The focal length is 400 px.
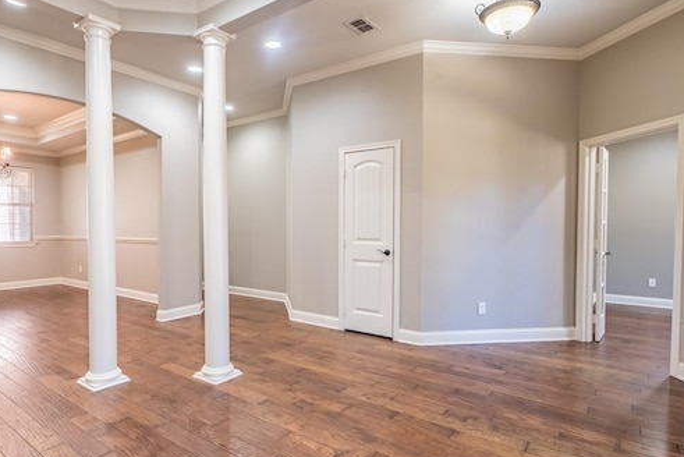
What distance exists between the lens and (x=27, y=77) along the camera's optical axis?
3415mm

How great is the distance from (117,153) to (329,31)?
4.64 m

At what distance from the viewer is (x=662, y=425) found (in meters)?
2.65

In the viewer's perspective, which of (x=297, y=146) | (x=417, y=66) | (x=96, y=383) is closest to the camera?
(x=96, y=383)

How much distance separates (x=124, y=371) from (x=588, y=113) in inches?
200

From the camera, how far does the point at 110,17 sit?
3.07 metres

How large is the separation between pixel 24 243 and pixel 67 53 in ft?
17.8

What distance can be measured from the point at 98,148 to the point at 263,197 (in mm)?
3576

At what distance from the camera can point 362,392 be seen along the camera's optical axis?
2965 mm

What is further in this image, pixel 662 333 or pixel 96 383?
pixel 662 333

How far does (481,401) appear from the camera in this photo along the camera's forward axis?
2884 mm

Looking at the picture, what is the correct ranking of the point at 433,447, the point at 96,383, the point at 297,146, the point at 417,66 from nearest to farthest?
the point at 433,447 < the point at 96,383 < the point at 417,66 < the point at 297,146

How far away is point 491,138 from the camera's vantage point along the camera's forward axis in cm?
429

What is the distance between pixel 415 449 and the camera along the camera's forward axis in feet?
7.32

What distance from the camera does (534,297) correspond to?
4.40 meters

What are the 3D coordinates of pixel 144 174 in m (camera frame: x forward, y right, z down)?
(6.17, -3.22, -0.87)

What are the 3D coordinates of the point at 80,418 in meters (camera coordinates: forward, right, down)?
(2.39, -1.69, 1.23)

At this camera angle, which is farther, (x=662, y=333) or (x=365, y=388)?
(x=662, y=333)

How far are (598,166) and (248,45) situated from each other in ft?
12.5

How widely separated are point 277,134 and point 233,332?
3.20 metres

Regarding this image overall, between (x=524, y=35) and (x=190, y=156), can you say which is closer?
(x=524, y=35)

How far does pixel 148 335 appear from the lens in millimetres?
4245

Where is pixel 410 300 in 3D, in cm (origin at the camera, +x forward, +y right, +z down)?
(425, 69, 76)
